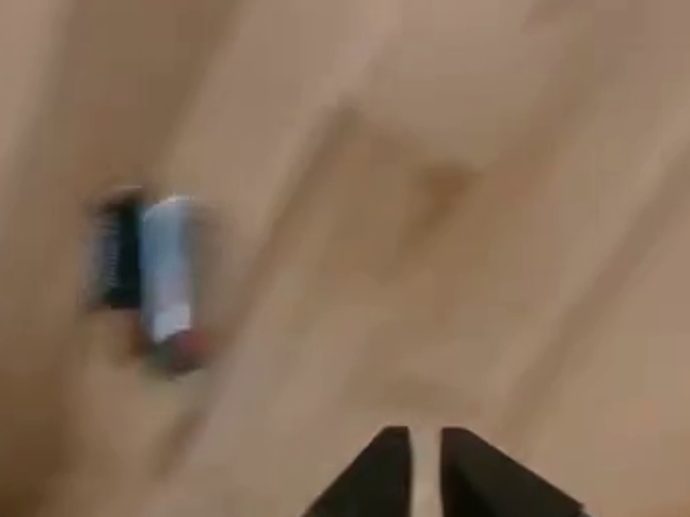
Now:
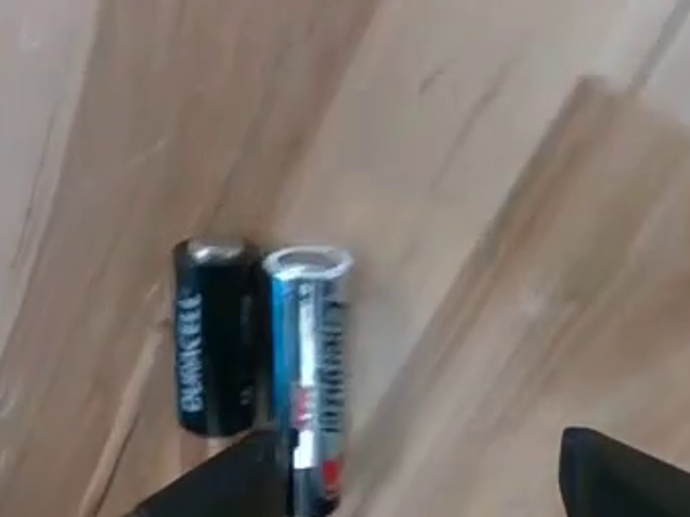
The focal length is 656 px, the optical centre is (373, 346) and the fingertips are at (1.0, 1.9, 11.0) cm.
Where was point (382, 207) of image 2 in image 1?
[228, 173]
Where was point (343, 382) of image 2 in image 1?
[202, 274]
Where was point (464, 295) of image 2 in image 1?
[276, 232]
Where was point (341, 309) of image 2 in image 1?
[201, 231]
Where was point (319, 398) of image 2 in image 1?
[183, 287]
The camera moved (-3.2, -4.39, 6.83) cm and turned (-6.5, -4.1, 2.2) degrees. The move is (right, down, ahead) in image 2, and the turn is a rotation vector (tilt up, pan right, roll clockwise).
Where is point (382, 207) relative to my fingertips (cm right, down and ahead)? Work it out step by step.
Same point in image 1: (228, 173)
Lens distortion: small
Corrected for the turn = (228, 173) rotated by (6.5, 4.1, -2.2) degrees = (264, 99)
Parallax in x = 264 − 382 = -118 px
Pixels from centre = 264 − 373 = -109 px
Depth = (focal length × move right − pixels from centre × move ahead) ÷ parallax = (656 × (-3.2) − (-109) × 6.83) ÷ (-118) = (-2099.2 − (-744.47)) ÷ (-118) = -1354.73 ÷ (-118) = 11.5 cm
Right of the camera = (x − centre x) × depth ÷ focal length = (382 − 373) × 11.5 ÷ 656 = 0.2 cm
Down from the camera = (y − centre y) × depth ÷ focal length = (207 − 346) × 11.5 ÷ 656 = -2.4 cm
Offset = (right, down, depth) − fingertips = (0.2, -2.4, 11.5) − (1.0, 1.9, 11.0) = (-0.8, -4.3, 0.5) cm
If I closed now, would that point be between the fingertips? no
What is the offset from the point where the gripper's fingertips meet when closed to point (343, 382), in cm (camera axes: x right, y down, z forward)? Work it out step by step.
Same point in image 1: (202, 274)
Lens distortion: small
Corrected for the turn = (202, 274) rotated by (6.5, 4.1, -2.2) degrees = (245, 205)
Parallax in y = 205 − 382 = -177 px
Pixels from centre = 205 − 346 = -141 px
Depth = (focal length × move down − pixels from centre × move ahead) ÷ parallax = (656 × (-4.39) − (-141) × 6.83) ÷ (-177) = (-2879.84 − (-963.03)) ÷ (-177) = -1916.81 ÷ (-177) = 10.8 cm
Right of the camera = (x − centre x) × depth ÷ focal length = (343 − 373) × 10.8 ÷ 656 = -0.5 cm
Down from the camera = (y − centre y) × depth ÷ focal length = (382 − 346) × 10.8 ÷ 656 = 0.6 cm
Offset = (right, down, depth) − fingertips = (-0.5, 0.6, 10.8) − (1.0, 1.9, 11.0) = (-1.5, -1.3, -0.2) cm
If I closed now, would that point be between the fingertips? maybe
